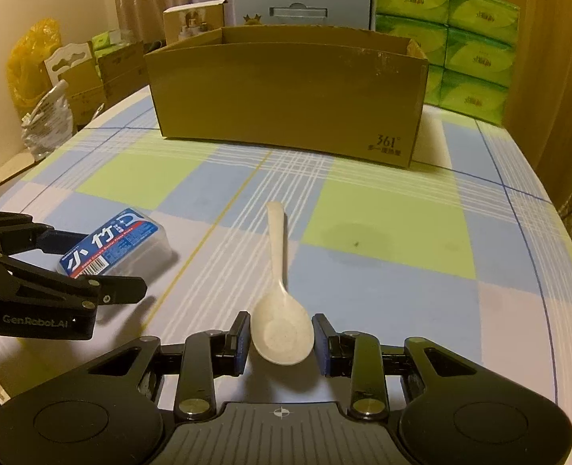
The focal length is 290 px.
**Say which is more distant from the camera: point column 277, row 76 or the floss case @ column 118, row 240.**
Point column 277, row 76

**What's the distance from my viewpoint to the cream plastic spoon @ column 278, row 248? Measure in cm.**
22 cm

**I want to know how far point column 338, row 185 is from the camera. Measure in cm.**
29 cm

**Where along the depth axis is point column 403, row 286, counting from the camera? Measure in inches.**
8 in

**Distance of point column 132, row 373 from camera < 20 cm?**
Yes

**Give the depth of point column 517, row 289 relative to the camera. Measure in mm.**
191 mm

